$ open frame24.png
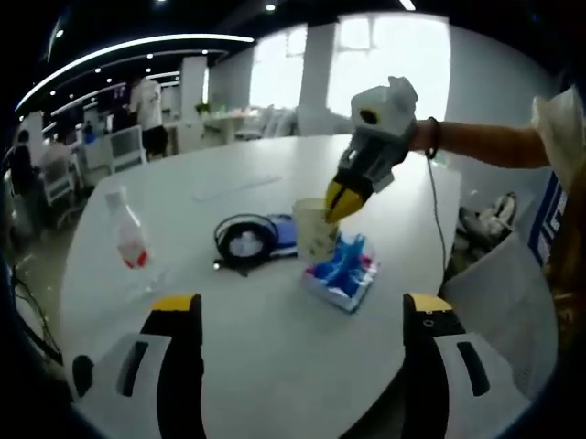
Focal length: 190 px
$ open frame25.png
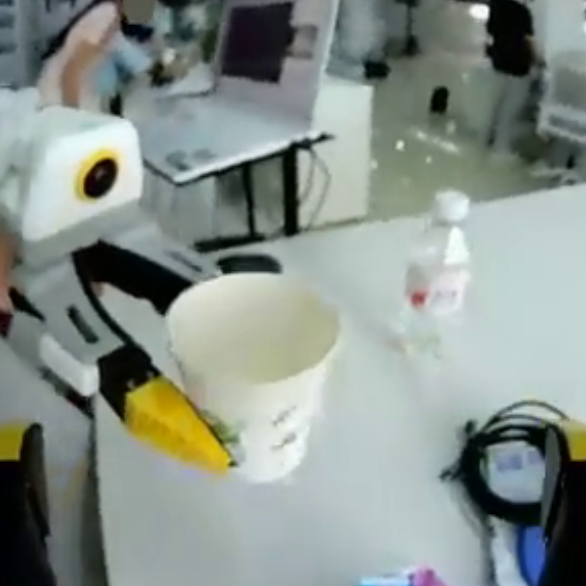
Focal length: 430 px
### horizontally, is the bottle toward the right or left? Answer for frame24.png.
Left

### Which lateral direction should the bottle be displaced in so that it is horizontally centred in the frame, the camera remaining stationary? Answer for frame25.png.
Left

